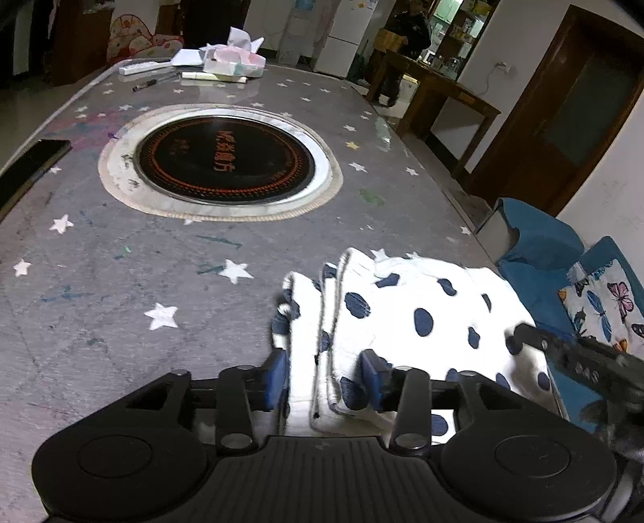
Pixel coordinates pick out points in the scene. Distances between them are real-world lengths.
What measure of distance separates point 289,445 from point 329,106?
64.7 centimetres

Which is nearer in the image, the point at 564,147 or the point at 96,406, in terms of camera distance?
the point at 96,406

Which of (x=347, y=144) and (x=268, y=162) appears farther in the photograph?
(x=347, y=144)

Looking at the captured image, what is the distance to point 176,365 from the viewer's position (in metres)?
0.167

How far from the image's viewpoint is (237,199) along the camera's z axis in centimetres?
28.6

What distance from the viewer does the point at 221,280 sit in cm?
21.8

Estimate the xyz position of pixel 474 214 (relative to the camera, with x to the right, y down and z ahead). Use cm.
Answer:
(113.5, -51.2, 201.4)

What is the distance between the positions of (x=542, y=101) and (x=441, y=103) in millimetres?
1120

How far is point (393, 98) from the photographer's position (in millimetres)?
3411

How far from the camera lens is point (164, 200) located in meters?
0.253

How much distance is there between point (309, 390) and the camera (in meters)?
0.141

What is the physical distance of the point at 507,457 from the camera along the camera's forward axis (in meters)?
0.048

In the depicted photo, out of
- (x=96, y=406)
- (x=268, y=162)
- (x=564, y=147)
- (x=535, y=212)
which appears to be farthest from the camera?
(x=564, y=147)

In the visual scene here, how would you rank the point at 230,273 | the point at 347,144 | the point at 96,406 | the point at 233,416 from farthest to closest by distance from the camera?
the point at 347,144 → the point at 230,273 → the point at 96,406 → the point at 233,416

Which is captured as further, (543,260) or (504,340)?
(543,260)

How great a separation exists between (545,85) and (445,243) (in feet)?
7.566

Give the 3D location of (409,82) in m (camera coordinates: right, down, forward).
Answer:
(1.162, -2.711, 3.271)

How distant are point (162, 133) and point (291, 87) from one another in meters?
0.386

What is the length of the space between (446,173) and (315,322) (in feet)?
8.793

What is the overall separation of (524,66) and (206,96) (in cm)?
246.3

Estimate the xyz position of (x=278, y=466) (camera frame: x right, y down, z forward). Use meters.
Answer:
(-0.010, 0.038, 0.053)

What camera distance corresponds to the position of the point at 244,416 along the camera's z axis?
7.2cm

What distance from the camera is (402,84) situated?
132.54 inches
